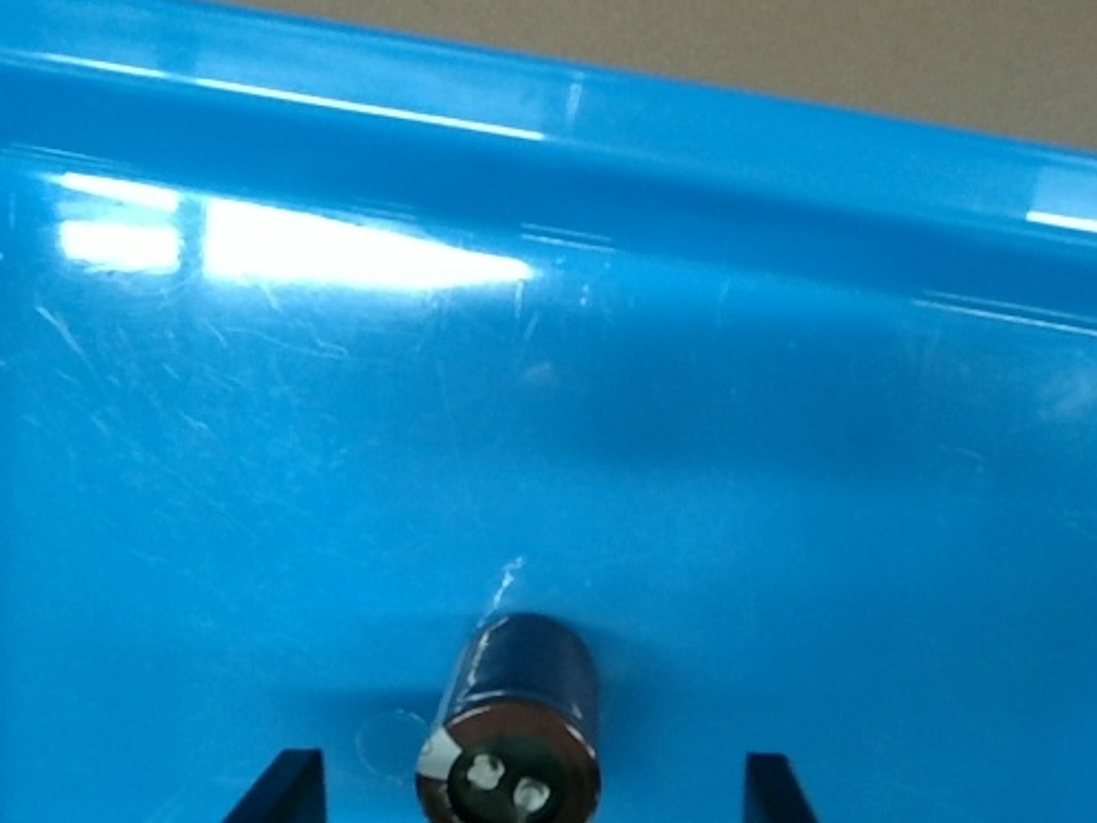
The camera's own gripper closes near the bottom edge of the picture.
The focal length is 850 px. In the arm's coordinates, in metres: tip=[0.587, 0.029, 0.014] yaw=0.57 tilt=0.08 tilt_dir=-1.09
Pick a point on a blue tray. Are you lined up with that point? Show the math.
Blue tray: at (931, 527)
Going straight down, the gripper lands at: (532, 813)
Error right in the picture: about 0.081 m
Error up in the picture: about 0.050 m
Picture right, in the arm's axes = (cos(yaw), sin(yaw)) = (cos(0.57), sin(0.57)) = (0.842, 0.540)
Picture up, in the arm's axes = (-sin(yaw), cos(yaw)) = (-0.540, 0.842)
Move = error right * picture right + error up * picture up = 0.081 * (0.842, 0.540) + 0.050 * (-0.540, 0.842) = (0.041, 0.086) m
New position = tip + move = (0.587, 0.029) + (0.041, 0.086) = (0.628, 0.115) m
Distance to move = sqrt(0.041^2 + 0.086^2) = 0.095 m
Lined up (within 0.02 m)? 0.095 >= 0.02, so no
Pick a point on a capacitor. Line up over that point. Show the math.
Capacitor: at (514, 736)
Going straight down, the gripper lands at: (532, 813)
Error right in the picture: about -0.001 m
Error up in the picture: about 0.027 m
Picture right, in the arm's axes = (cos(yaw), sin(yaw)) = (cos(0.57), sin(0.57)) = (0.842, 0.540)
Picture up, in the arm's axes = (-sin(yaw), cos(yaw)) = (-0.540, 0.842)
Move = error right * picture right + error up * picture up = -0.001 * (0.842, 0.540) + 0.027 * (-0.540, 0.842) = (-0.015, 0.022) m
New position = tip + move = (0.587, 0.029) + (-0.015, 0.022) = (0.572, 0.051) m
Distance to move = sqrt((-0.015)^2 + 0.022^2) = 0.027 m
Lined up before moving (within 0.02 m)? 0.027 >= 0.02, so no
